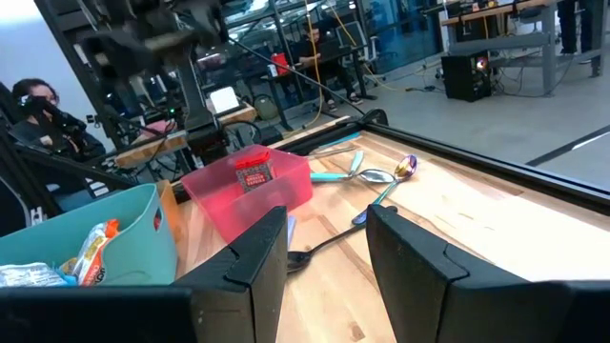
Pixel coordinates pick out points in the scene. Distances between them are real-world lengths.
Judging from the image, how far is the spot at pixel x=424, y=74 from the spot at pixel x=393, y=160? Answer: 185.8 inches
Judging from the image, how far is the spot at pixel x=296, y=237 from the spot at pixel x=405, y=126? Answer: 119.2 inches
Judging from the image, how far is the spot at pixel x=347, y=149 from the spot at pixel x=134, y=163? Answer: 52.0 inches
Can you tell how far the spot at pixel x=218, y=159 is from the camera? Answer: 28.0 inches
What's the z-distance of the spot at pixel x=347, y=149 from the camera? Answer: 27.5 inches
Tell me the distance from the viewpoint to the spot at pixel x=393, y=160. Answer: 22.7 inches
